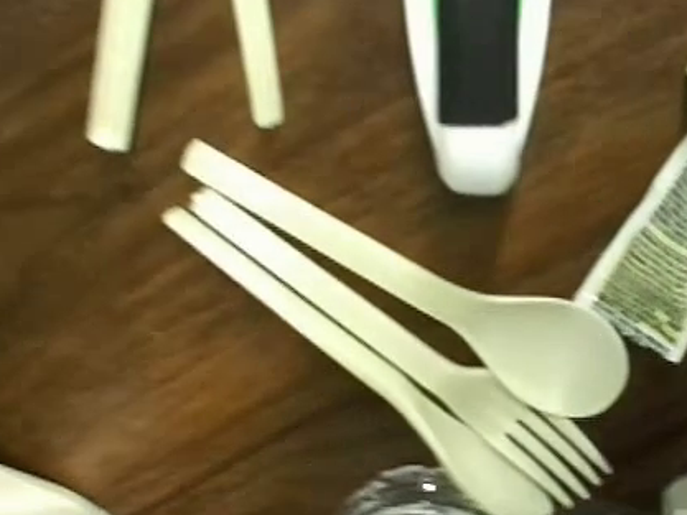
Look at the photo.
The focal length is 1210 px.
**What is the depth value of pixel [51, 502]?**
0.402 m

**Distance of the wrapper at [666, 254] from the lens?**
0.357 m

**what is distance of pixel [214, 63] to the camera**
0.358 m

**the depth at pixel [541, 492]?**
0.381 m

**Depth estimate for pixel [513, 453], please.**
0.383 m

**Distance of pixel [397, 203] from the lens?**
0.367 m

